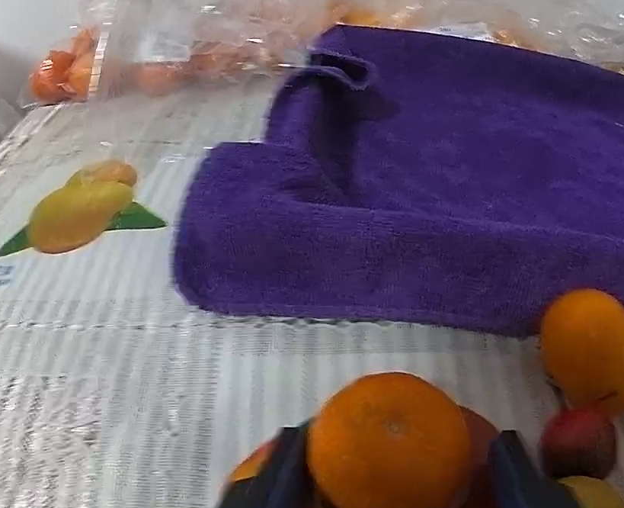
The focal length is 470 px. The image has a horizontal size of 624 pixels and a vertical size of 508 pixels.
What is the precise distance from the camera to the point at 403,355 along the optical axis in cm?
14.4

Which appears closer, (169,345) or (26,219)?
(169,345)

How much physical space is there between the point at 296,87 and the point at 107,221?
10.1cm

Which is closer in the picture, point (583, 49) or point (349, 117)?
point (349, 117)

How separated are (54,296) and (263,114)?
152 millimetres

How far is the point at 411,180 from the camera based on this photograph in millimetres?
205

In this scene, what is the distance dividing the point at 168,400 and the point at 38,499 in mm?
54

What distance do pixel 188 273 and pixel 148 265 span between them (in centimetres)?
3.7

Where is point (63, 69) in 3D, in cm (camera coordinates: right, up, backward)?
(-18.8, 14.0, -29.5)

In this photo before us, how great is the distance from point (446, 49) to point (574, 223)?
0.506ft

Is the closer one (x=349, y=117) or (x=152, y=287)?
(x=152, y=287)

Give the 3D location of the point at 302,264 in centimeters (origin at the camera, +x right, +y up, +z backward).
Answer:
(-0.3, -0.3, -14.1)

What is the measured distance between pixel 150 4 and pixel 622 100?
32.9cm

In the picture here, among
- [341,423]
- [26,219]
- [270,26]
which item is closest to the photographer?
[341,423]

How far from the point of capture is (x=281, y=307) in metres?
0.150

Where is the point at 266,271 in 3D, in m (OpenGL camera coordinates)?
(-0.014, -0.005, -0.143)

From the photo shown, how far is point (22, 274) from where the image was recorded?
177 mm

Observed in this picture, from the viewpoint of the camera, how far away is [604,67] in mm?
279

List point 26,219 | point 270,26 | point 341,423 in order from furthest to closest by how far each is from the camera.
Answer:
point 270,26, point 26,219, point 341,423

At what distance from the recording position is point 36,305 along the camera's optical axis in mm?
164

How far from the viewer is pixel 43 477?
0.374 feet

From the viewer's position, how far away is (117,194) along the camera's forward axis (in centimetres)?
21.1

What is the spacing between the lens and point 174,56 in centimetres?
27.4
